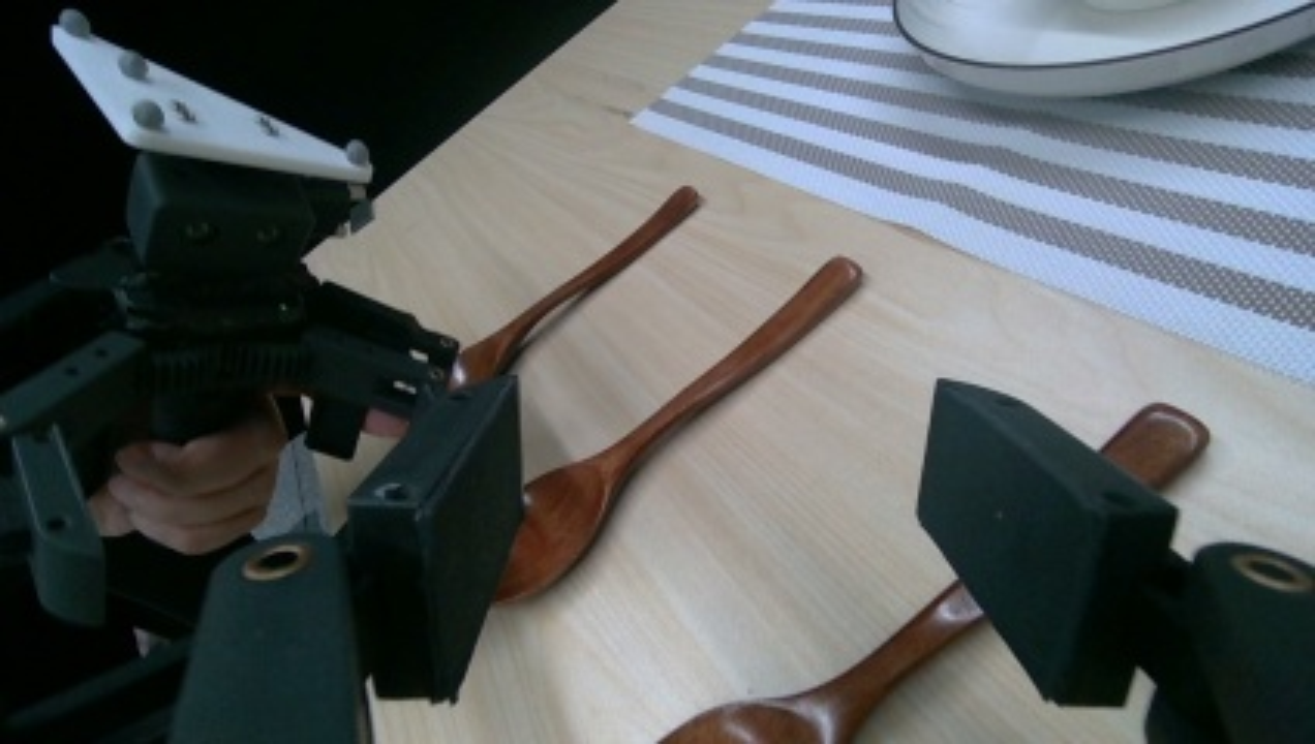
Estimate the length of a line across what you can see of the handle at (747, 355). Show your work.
True size ≈ 11.3 cm
Edges: (612, 470), (856, 265)
Apparent size = sqrt((856 - 612)^2 + (470 - 265)^2) = 319 px
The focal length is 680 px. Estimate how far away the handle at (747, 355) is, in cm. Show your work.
Depth = focal length * true size / apparent size = 680 * 11.3 / 319 = 24.1 cm
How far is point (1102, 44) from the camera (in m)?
0.251
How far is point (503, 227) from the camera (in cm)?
40.6
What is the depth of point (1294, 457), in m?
0.151
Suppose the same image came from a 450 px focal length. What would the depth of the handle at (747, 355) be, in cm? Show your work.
Depth = focal length * true size / apparent size = 450 * 11.3 / 319 = 15.9 cm
